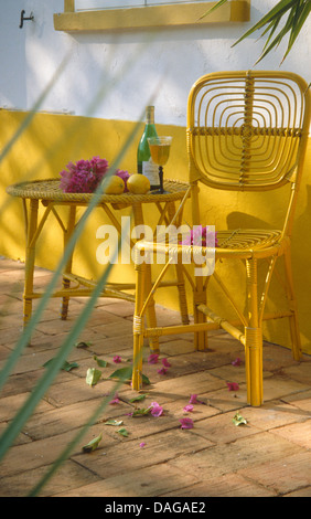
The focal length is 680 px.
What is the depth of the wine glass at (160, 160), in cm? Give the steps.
Opposite edges: (151, 138), (162, 193)
True size ≈ 20.8 cm
Size in the image = sqrt((162 - 151)^2 + (193 - 138)^2) = 56 px
Depth = focal length * true size / size in the image = 680 * 20.8 / 56 = 252.6 cm
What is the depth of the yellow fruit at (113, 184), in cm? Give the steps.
Opposite edges: (104, 189), (124, 189)
True size ≈ 7.3 cm
Size in the image = 124 - 104 = 20 px
Depth = focal length * true size / size in the image = 680 * 7.3 / 20 = 248.2 cm
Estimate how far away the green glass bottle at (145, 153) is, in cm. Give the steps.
Opposite edges: (147, 107), (151, 190)
True size ≈ 32.5 cm
Size in the image = sqrt((151 - 147)^2 + (190 - 107)^2) = 83 px
Depth = focal length * true size / size in the image = 680 * 32.5 / 83 = 266.3 cm
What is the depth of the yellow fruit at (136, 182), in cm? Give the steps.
Opposite edges: (126, 184), (150, 184)
True size ≈ 8.7 cm
Size in the image = 150 - 126 = 24 px
Depth = focal length * true size / size in the image = 680 * 8.7 / 24 = 246.5 cm
